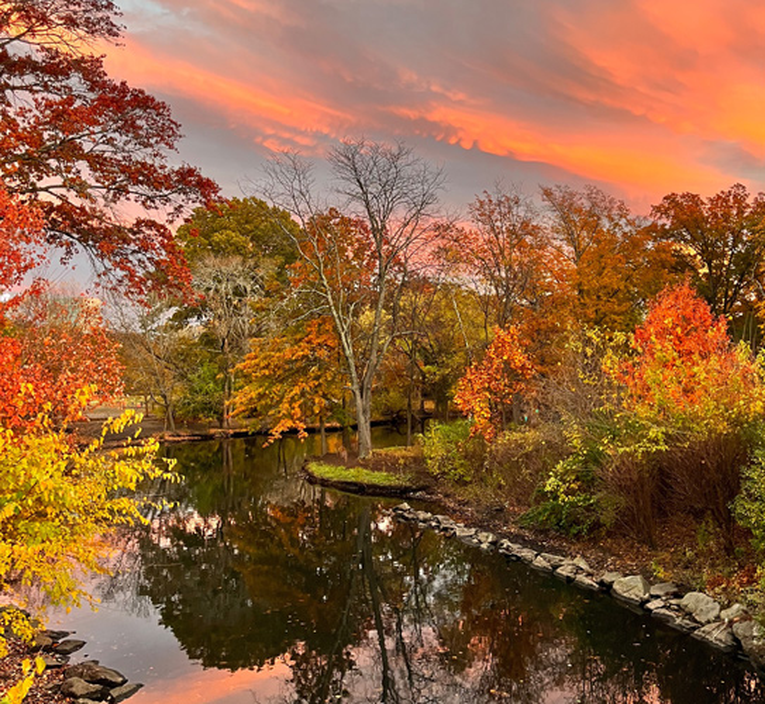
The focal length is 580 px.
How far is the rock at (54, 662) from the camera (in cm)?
768.6
